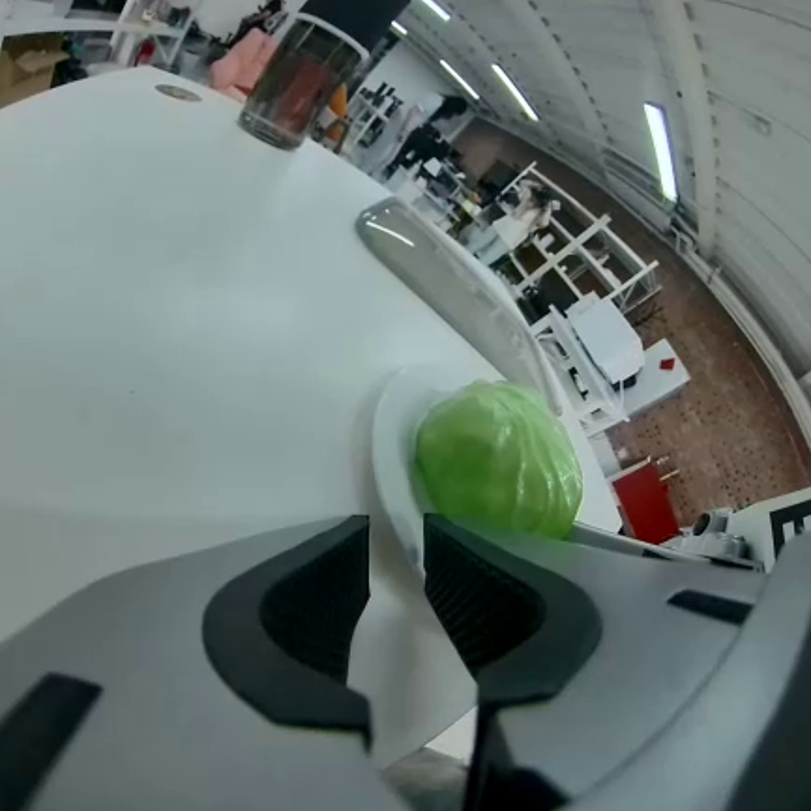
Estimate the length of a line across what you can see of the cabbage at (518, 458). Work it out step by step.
Actual span ≈ 7.4 cm
Edge pixels: (413, 449), (580, 464)
Span in pixels = √((580 − 413)² + (464 − 449)²) = 168 px
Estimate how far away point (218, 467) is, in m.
0.09
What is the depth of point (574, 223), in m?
3.62
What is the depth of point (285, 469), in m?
0.10
